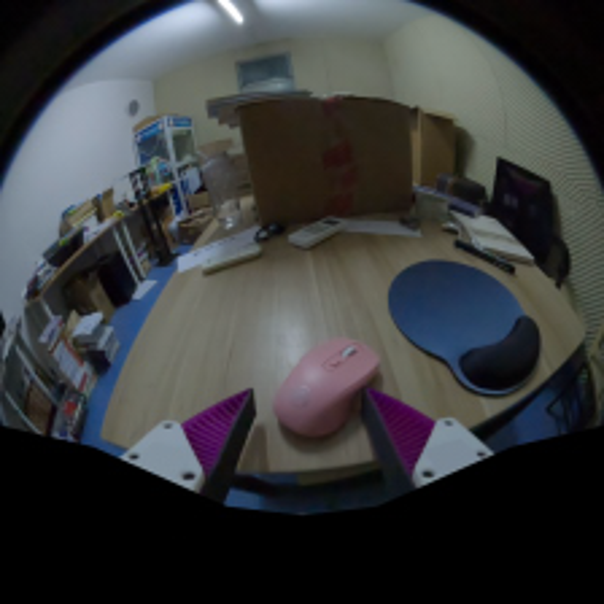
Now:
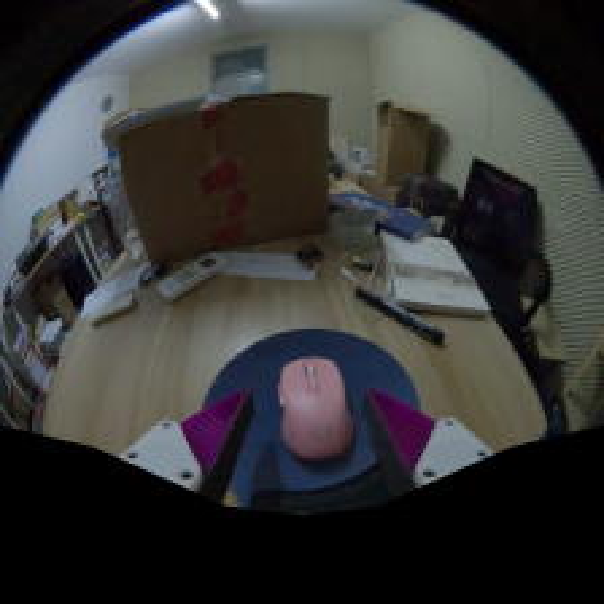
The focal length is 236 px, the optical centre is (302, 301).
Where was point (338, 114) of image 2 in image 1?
hidden
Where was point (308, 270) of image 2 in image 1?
[414, 231]
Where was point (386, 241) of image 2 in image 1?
[457, 216]
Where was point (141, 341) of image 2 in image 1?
[291, 275]
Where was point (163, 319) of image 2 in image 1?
[307, 259]
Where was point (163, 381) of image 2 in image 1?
[338, 297]
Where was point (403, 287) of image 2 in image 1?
[483, 241]
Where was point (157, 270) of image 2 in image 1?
[274, 230]
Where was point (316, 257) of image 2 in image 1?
[417, 222]
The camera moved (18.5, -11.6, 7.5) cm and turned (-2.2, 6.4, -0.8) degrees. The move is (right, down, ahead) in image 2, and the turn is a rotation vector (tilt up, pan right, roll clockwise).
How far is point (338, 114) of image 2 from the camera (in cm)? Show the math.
Same point in image 1: hidden, so can't triangulate
Depth ≈ 270.4 cm
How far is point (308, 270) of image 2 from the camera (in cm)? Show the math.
Same point in image 1: (414, 231)
Lens distortion: too large to triangulate
Depth ≈ 40.4 cm
